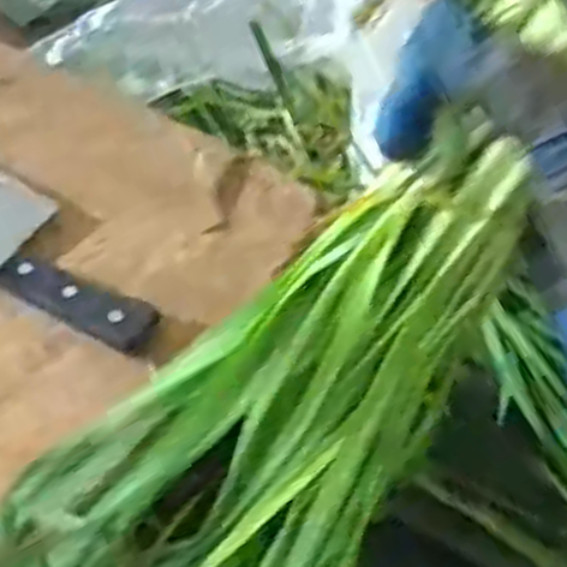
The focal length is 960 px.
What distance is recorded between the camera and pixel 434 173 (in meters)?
0.271

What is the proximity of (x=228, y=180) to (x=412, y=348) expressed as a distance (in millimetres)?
343

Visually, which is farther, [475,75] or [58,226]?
[58,226]

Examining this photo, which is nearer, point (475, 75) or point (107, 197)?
point (475, 75)

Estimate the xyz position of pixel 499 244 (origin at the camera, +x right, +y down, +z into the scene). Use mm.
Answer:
(63, -12, 278)

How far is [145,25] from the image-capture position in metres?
0.861

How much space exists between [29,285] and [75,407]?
0.271 ft

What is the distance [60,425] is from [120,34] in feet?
1.487

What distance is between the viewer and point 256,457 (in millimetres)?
355

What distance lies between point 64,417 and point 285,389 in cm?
21.7

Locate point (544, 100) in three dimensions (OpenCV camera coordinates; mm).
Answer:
(69, -49, 248)

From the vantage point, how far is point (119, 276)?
569mm

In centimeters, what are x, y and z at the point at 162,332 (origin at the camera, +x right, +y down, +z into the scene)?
(-6.7, 2.6, 54.0)

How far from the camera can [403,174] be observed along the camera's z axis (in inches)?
10.92

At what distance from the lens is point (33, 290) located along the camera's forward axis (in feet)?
1.812

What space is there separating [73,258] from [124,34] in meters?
0.350

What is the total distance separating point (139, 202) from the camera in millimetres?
603

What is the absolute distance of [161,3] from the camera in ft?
2.858

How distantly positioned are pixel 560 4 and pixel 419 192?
0.215ft

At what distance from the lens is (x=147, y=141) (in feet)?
2.096
